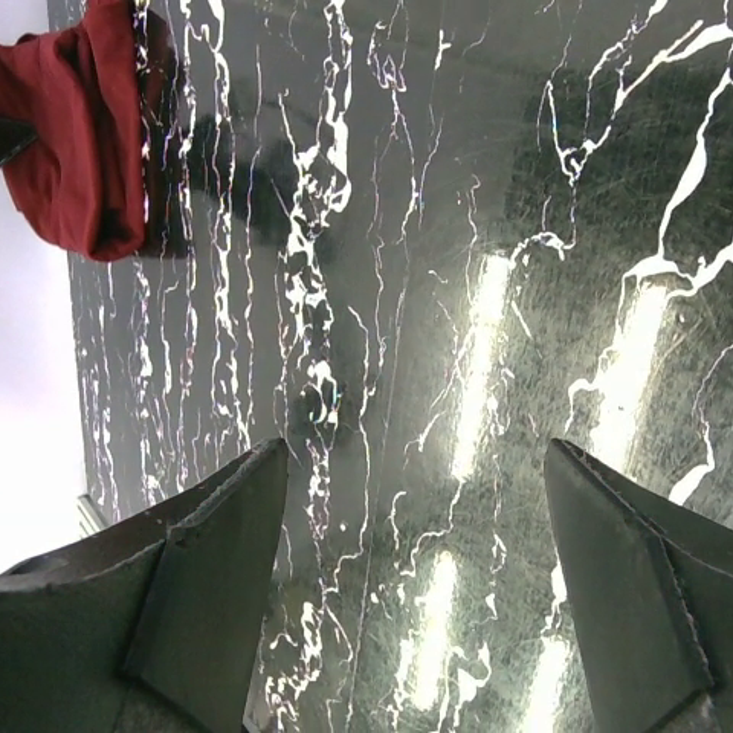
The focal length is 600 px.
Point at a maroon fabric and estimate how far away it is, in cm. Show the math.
Position in the image: (67, 83)
Edges: (47, 33), (125, 255)
Span in the image = sqrt((125 - 47)^2 + (255 - 33)^2) = 235 px
Real span ≈ 19.7 cm
Depth = focal length * real span / span in the image = 600 * 19.7 / 235 = 50.3 cm
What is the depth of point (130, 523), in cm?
9.3
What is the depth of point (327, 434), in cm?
38.7
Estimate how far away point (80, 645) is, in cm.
5.9
